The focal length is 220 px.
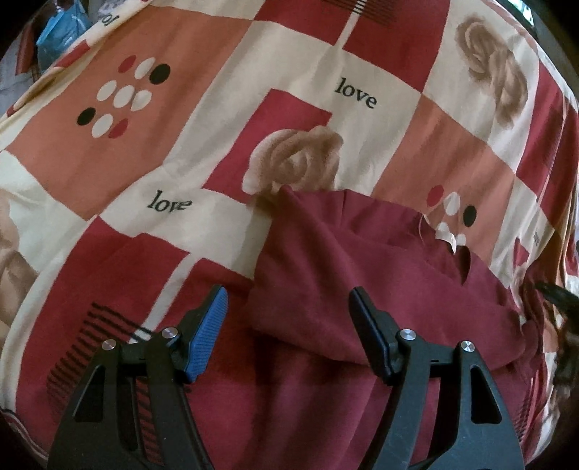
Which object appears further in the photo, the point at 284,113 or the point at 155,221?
the point at 284,113

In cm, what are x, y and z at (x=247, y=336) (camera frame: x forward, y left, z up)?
(14.2, 2.7, -6.8)

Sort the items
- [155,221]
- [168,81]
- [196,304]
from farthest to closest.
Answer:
[168,81]
[155,221]
[196,304]

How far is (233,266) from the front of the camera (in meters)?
0.174

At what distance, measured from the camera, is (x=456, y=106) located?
208 mm

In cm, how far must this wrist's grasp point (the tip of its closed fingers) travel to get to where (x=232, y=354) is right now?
5.6

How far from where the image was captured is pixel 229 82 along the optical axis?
0.223 m

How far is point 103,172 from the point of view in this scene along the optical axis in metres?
0.185

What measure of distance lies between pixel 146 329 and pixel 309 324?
11.2 cm

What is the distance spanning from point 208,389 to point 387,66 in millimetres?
384

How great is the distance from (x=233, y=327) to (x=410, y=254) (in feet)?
0.557

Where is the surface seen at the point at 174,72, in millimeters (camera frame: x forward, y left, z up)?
(209, 151, 222)

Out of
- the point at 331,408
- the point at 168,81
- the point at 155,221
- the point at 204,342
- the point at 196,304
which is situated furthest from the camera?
the point at 168,81

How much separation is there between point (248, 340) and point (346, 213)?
157 millimetres

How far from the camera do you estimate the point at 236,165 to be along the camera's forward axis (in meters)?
0.237

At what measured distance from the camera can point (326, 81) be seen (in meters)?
0.227

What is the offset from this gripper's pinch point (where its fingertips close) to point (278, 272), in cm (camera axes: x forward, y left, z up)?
(1.4, 0.5, 1.2)

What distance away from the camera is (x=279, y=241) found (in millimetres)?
165

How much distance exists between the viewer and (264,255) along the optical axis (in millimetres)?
161

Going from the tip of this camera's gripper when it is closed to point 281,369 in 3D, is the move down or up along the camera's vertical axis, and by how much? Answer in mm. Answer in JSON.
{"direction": "down", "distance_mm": 51}

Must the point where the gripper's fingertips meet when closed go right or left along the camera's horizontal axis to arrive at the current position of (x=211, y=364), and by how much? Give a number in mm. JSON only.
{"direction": "left", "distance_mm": 49}

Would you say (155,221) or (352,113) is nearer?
(155,221)

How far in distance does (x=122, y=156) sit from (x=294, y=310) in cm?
25.3

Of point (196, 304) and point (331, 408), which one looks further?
point (196, 304)

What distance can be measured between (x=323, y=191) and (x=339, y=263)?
0.123 m

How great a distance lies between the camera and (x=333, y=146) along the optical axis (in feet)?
0.810

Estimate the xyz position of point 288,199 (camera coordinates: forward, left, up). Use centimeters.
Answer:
(19.9, -0.2, 3.5)
